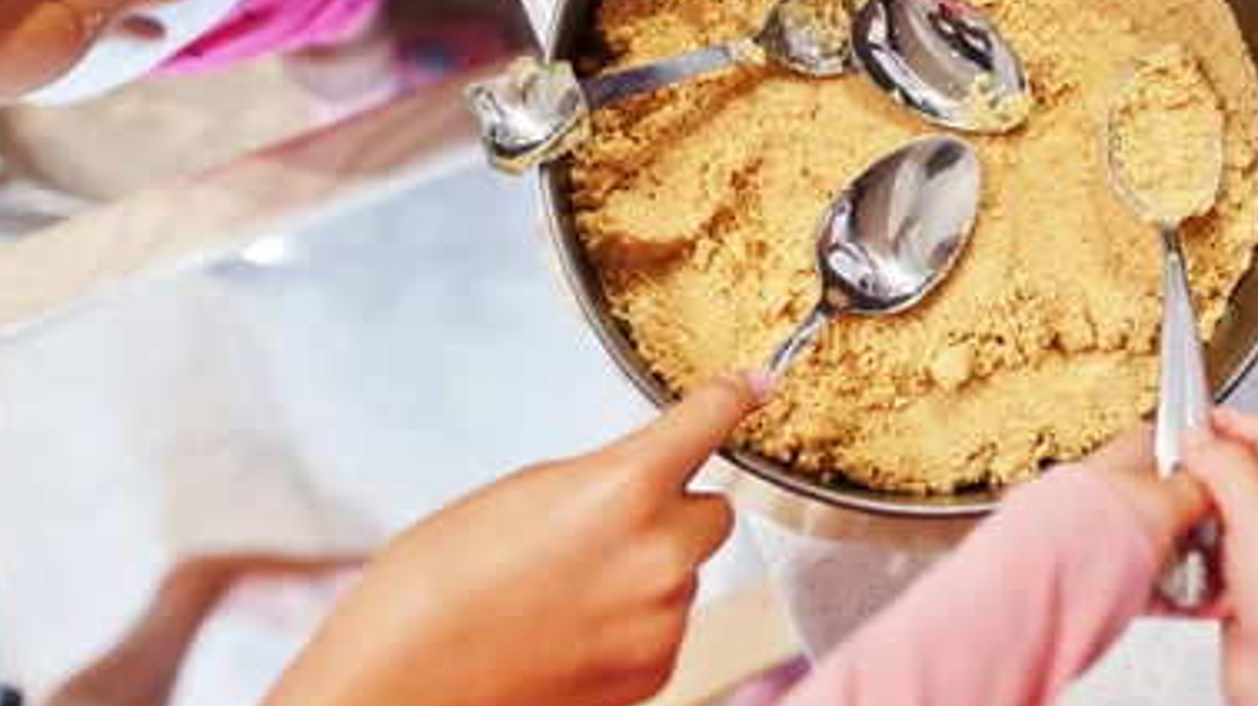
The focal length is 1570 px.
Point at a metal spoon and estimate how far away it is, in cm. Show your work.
Pixel: (1176, 338)
Edges: (1143, 58), (1203, 604)
Size in the image = √((1203 − 1143)² + (604 − 58)²) = 549 px
Physical size ≈ 16.2 cm
Distance from the camera = focal length × physical size / size in the image = 1570 × 16.2 / 549 = 46.3 cm
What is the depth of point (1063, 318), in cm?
51.5
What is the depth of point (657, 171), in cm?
53.0
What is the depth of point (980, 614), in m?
0.411
